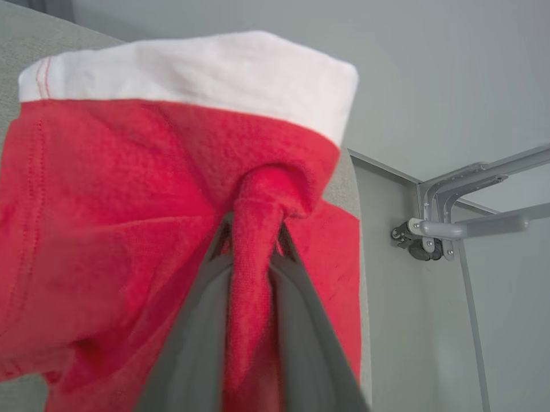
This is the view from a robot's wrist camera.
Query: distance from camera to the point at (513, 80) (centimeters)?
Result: 52.3 cm
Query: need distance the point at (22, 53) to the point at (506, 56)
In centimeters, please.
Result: 68.2 cm
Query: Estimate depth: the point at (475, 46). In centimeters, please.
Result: 49.6 cm
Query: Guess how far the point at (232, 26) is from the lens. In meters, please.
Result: 0.462 m
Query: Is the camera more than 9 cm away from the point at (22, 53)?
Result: Yep
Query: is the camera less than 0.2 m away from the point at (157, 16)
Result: Nope
